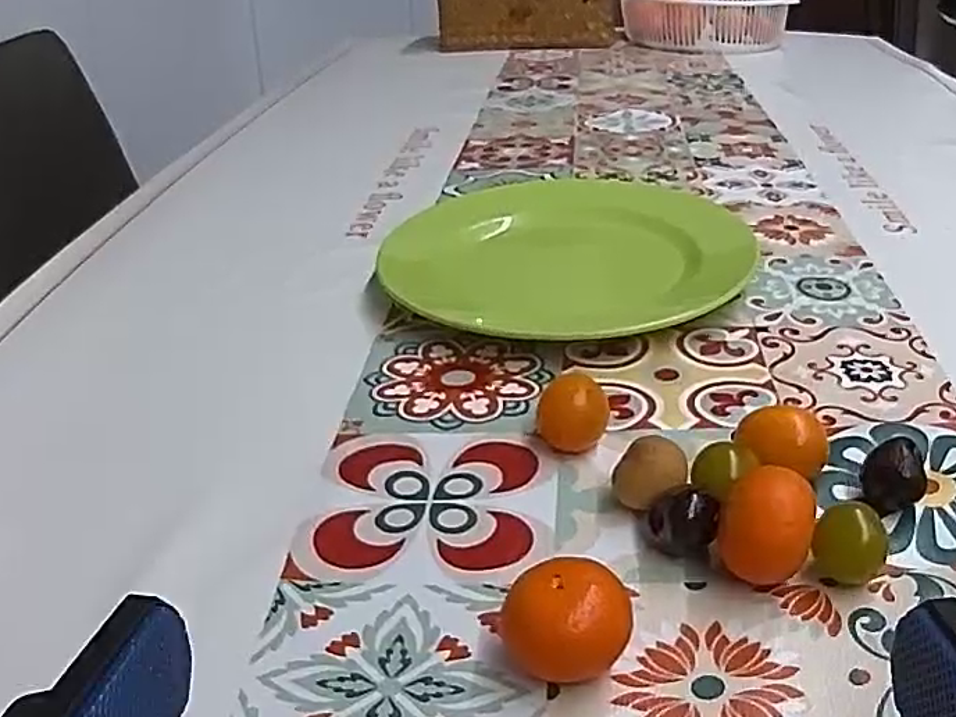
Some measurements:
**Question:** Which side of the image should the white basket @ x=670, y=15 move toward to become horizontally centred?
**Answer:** left

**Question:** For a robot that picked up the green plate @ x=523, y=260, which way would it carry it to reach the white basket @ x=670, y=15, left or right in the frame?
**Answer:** right

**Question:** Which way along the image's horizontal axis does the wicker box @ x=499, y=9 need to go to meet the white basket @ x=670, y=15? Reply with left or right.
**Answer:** right

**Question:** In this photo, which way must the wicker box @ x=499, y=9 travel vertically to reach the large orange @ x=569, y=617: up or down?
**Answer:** down

